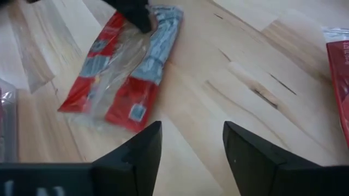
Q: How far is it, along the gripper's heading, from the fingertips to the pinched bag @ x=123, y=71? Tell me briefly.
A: Approximately 0.086 meters.
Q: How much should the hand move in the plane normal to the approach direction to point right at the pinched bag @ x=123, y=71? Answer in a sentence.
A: That's 0.068 meters left and 0.017 meters up.
